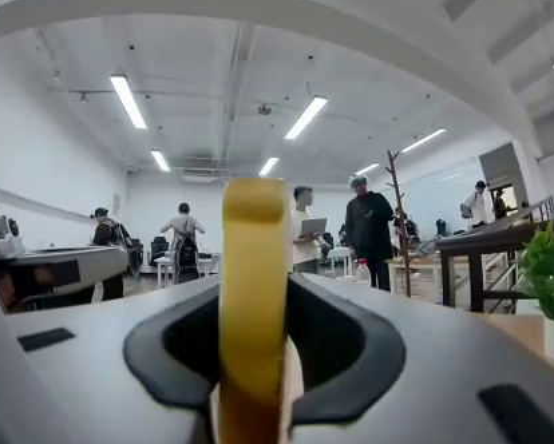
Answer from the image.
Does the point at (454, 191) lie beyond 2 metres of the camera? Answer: yes
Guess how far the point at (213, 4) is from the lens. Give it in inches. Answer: That's 23.4 inches.
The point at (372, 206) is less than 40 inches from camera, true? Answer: no
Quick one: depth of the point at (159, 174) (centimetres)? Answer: Approximately 570.1 centimetres.
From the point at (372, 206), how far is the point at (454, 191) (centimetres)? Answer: It comes to 399.0 centimetres.
